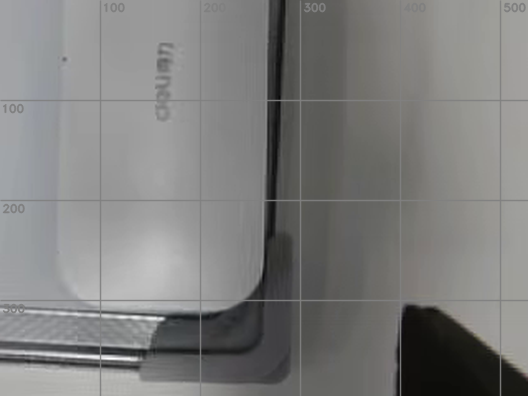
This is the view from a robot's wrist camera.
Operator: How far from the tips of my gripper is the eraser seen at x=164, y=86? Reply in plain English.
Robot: Distance from the claw tips to the eraser seen at x=164, y=86 is estimated at 0.132 meters.
